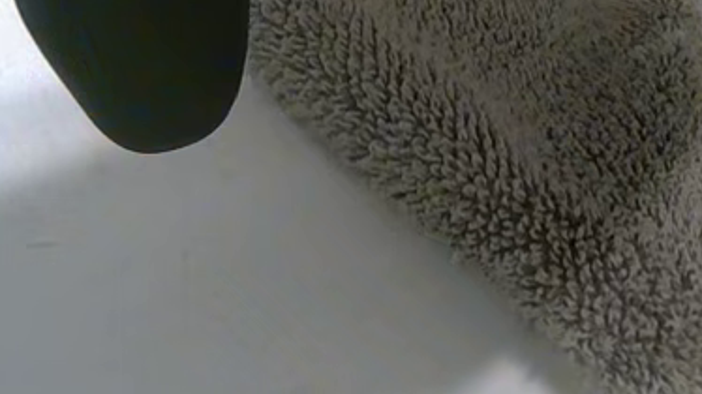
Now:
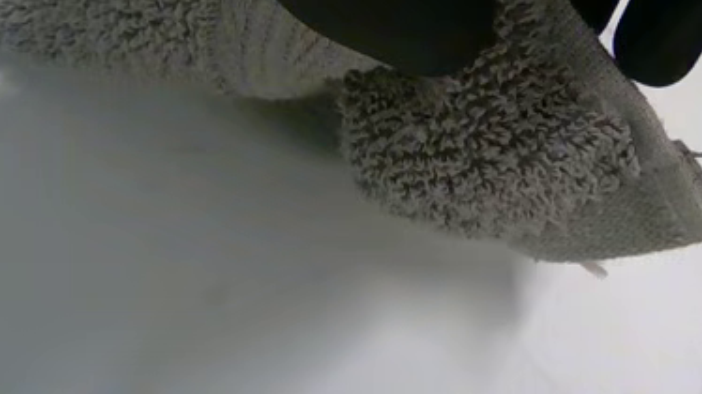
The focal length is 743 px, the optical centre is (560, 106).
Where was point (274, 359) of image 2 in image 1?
out of view
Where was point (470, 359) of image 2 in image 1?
out of view
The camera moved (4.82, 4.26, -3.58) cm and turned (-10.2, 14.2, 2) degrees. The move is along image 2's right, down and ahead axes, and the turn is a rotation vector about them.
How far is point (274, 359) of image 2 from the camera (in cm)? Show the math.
In image 1: out of view, so can't triangulate
Estimated depth ~ 15.7 cm
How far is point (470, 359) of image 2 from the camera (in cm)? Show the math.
In image 1: out of view, so can't triangulate
Estimated depth ~ 19.1 cm
